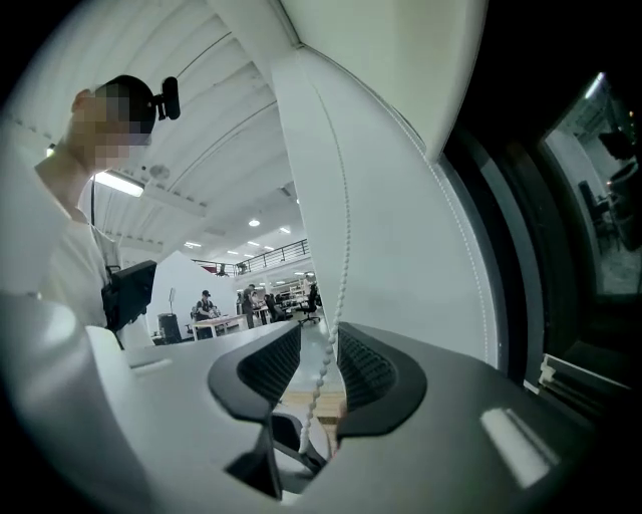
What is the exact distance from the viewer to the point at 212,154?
120.8 centimetres

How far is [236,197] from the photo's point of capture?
178.3 centimetres

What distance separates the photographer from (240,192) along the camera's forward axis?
176.6 centimetres

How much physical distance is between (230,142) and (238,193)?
71.1 cm

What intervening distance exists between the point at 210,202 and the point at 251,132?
128.4cm

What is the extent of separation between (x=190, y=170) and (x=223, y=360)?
2.11 m

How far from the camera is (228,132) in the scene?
1056mm

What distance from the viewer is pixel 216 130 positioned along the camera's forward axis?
98.8 centimetres

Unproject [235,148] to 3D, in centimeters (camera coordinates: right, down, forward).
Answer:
(-87.3, -107.0, 125.2)

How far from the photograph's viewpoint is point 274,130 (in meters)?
1.20

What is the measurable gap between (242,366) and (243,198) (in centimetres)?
210.0

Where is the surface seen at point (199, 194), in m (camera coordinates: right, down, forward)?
(-1.643, -0.787, 1.656)

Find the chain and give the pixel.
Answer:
(347, 233)

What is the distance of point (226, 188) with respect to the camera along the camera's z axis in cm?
173.9

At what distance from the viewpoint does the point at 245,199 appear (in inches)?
69.36
